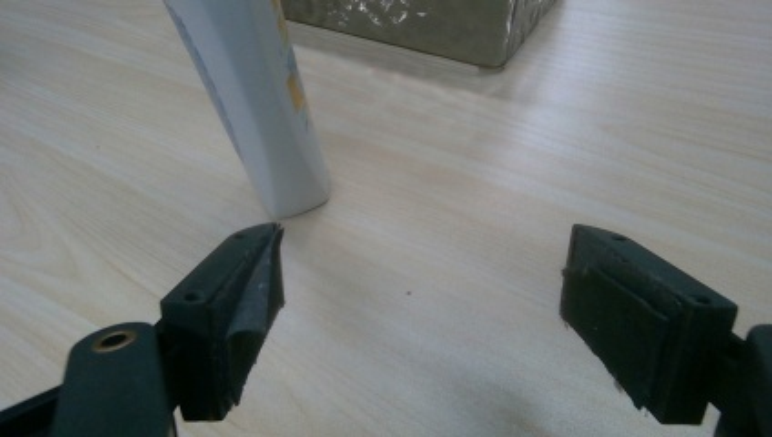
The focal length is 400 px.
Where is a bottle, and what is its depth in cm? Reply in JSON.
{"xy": [232, 31], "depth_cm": 11.1}
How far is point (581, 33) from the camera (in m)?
0.265
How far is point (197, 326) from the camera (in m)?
0.065
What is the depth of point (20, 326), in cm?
16.0
